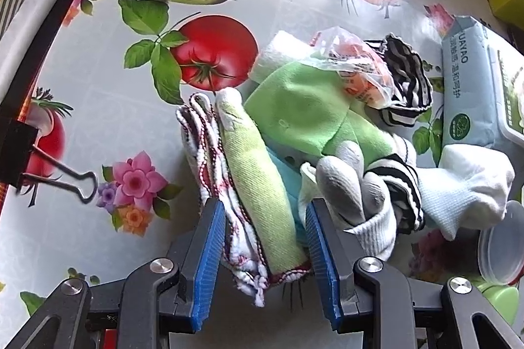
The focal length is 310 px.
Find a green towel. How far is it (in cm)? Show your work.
Position in the image: (301, 105)
Edges: (291, 146), (350, 97)
Size in the image = √((350 − 291)² + (146 − 97)²) = 77 px
True size ≈ 4.7 cm
Depth = focal length × true size / size in the image = 310 × 4.7 / 77 = 18.9 cm
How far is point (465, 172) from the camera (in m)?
0.17
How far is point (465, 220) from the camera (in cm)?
16.5
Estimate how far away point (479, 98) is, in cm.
20.9
